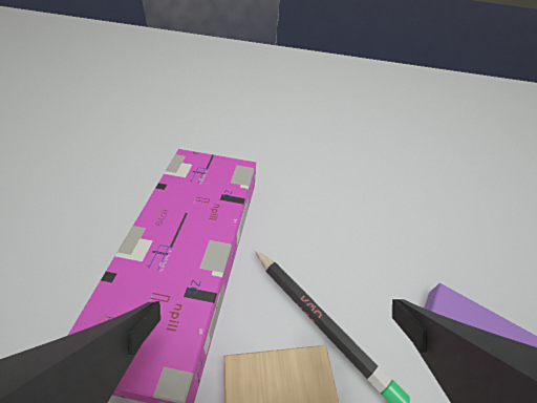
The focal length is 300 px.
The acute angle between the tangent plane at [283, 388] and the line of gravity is 90 deg.
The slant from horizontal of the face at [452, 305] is 0 deg.
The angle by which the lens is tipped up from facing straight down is 42 deg.
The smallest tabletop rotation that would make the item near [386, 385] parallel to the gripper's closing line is 48 deg.
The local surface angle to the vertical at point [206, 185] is 90 deg.
